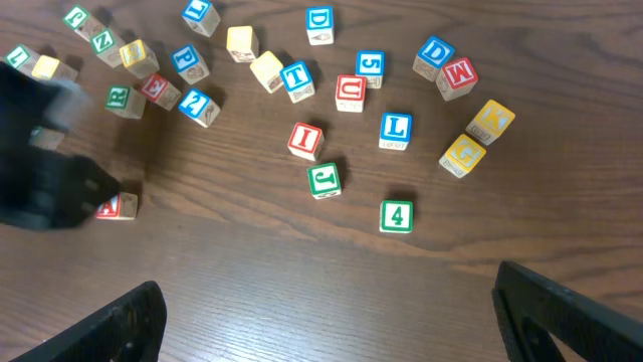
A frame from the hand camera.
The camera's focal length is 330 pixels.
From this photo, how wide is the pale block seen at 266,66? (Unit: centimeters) 3.9 cm
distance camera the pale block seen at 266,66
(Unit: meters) 0.372 m
